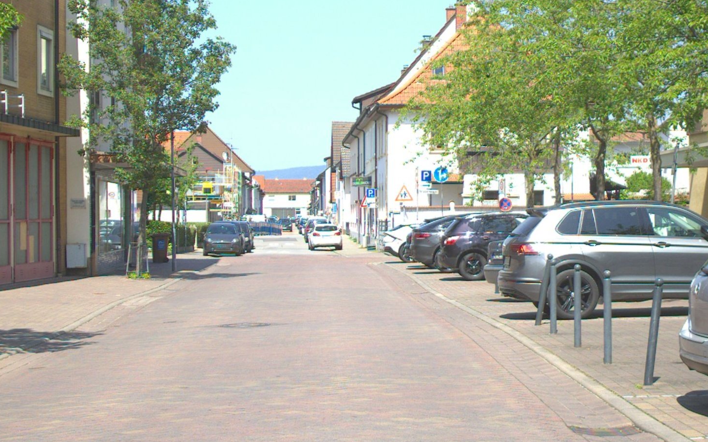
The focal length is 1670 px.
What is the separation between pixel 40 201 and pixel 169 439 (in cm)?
2944

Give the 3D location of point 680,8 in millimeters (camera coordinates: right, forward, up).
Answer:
(5784, 29506, 3736)

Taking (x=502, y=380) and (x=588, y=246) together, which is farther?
(x=588, y=246)

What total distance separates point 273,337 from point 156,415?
340 inches

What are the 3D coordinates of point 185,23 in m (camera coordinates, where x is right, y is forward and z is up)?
(-4.31, 42.63, 5.02)

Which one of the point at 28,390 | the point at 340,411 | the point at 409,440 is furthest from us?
the point at 28,390

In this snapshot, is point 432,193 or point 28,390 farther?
point 432,193

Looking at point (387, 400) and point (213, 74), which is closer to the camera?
point (387, 400)

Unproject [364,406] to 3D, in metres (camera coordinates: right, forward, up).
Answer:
(0.08, 13.67, -1.51)

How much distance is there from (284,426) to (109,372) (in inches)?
218

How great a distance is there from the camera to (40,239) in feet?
132

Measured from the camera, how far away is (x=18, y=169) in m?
38.4

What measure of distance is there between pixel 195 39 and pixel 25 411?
97.4 feet

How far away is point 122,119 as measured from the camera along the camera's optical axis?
48.5 metres

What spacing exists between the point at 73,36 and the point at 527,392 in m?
30.4

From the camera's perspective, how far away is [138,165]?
50.5 m

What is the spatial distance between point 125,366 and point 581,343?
524 cm

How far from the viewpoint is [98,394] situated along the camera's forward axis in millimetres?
15000

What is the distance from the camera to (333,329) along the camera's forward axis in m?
23.1

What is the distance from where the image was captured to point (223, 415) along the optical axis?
509 inches

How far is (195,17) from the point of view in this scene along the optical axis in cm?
4319

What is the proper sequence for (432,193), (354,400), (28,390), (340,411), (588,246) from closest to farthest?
(340,411) < (354,400) < (28,390) < (588,246) < (432,193)

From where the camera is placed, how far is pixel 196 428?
1212cm
